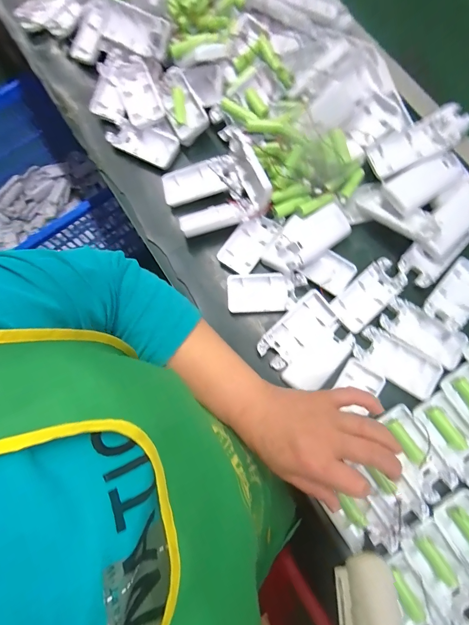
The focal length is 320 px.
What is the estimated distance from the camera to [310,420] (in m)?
0.279

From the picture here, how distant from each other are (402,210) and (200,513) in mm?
380

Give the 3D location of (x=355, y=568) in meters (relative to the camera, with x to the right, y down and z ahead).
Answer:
(0.109, 0.231, 0.275)

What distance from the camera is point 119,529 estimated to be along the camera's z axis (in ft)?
0.562

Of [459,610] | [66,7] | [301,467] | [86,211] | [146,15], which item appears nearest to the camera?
[301,467]

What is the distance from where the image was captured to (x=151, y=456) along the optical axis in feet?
0.630

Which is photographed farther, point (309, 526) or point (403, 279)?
point (309, 526)

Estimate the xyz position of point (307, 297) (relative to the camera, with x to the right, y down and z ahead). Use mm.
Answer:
(83, -17, 357)

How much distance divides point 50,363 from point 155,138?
37.1 centimetres

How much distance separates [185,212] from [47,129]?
3.331 feet

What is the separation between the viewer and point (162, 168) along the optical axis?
436 mm

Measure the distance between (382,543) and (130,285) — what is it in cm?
36.8

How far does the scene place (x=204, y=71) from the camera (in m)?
0.418

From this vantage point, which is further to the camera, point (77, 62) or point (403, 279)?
point (77, 62)

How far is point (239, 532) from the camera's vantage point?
0.226 metres

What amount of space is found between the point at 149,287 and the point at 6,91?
107.1 cm

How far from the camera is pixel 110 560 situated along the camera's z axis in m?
0.165

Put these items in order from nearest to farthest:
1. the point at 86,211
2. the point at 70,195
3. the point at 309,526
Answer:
the point at 309,526 → the point at 86,211 → the point at 70,195

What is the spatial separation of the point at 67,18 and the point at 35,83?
0.635m

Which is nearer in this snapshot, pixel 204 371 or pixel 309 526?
pixel 204 371

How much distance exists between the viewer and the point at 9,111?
3.348ft

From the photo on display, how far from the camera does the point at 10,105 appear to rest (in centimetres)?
100.6

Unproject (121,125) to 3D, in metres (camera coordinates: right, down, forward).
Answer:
(-0.156, -0.259, 0.452)
